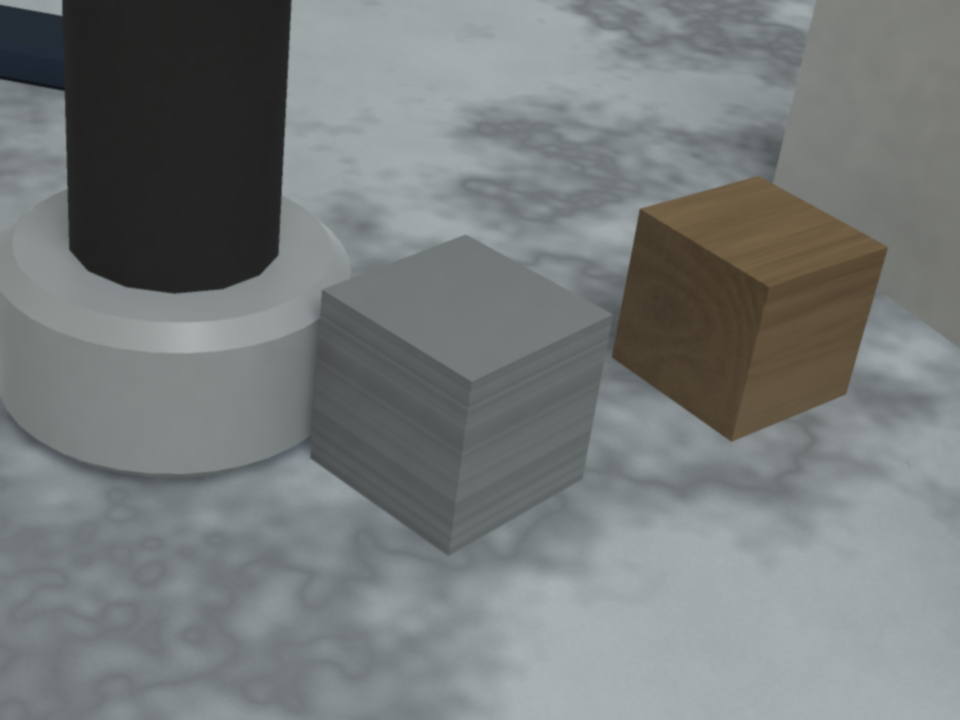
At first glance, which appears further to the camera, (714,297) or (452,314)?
(714,297)

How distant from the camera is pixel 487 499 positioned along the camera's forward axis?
28.9 cm

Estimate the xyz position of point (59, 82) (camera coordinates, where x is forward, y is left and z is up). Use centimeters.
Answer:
(44.2, 12.0, 7.9)

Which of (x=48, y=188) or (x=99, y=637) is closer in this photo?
(x=99, y=637)

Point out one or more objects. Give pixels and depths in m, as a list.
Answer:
- cube (746, 304): 0.317 m

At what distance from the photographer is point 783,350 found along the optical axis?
0.326m

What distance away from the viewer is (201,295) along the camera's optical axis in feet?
0.949

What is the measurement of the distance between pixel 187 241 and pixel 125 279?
15 millimetres

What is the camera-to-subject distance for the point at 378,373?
0.285 meters

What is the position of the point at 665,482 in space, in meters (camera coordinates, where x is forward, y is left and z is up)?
(0.316, -0.038, -0.025)

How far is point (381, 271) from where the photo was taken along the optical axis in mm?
297

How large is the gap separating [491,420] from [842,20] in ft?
0.575

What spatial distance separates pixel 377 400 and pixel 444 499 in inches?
0.88

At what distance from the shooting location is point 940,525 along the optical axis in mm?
314

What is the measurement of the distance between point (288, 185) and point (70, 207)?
0.403ft

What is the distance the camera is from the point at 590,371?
29.6cm

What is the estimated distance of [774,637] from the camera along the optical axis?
10.99 inches
